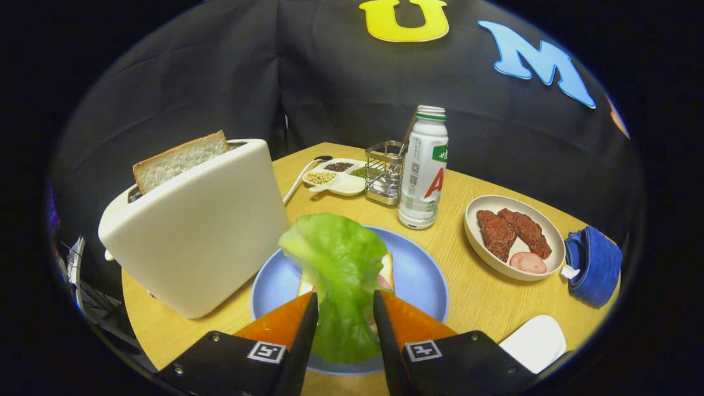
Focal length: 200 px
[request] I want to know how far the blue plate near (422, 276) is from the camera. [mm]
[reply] about 198 mm
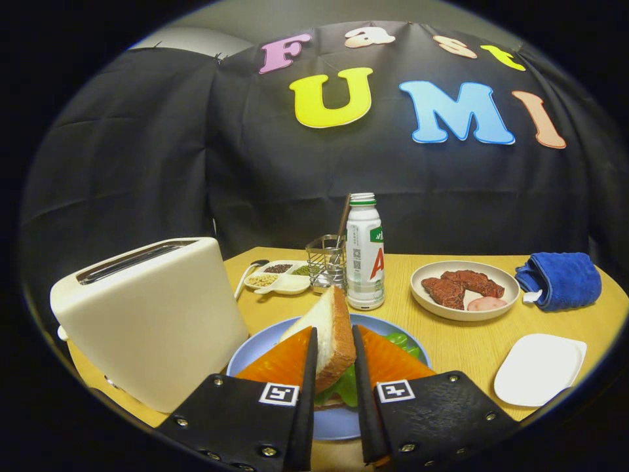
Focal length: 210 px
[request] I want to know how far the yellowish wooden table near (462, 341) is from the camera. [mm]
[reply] about 190 mm
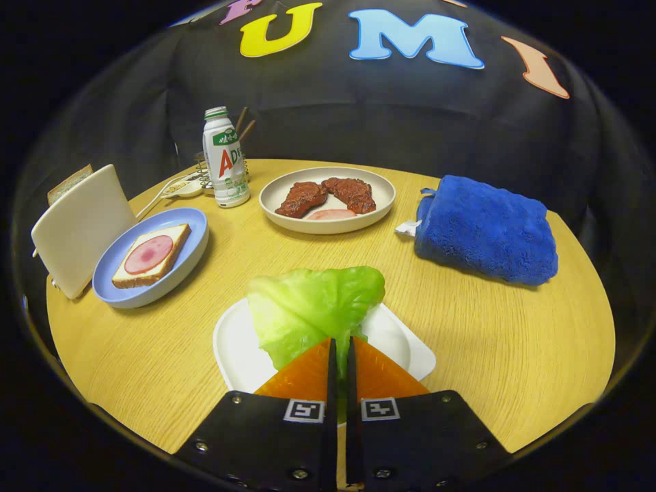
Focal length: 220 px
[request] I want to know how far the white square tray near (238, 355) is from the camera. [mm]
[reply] about 137 mm
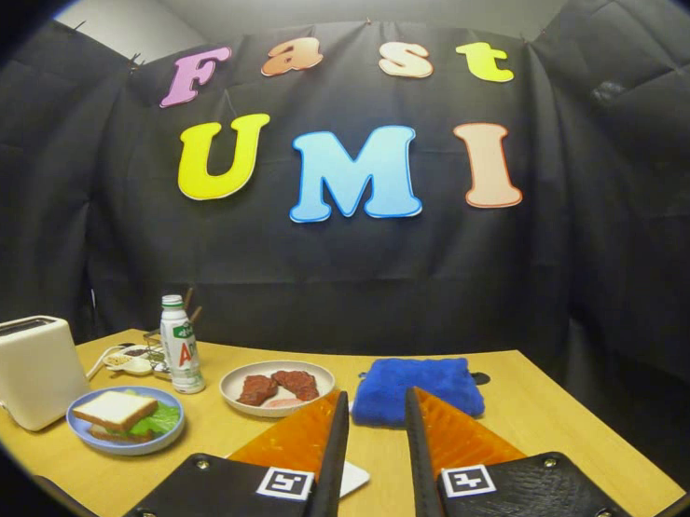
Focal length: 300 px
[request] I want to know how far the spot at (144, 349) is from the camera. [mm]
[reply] about 614 mm
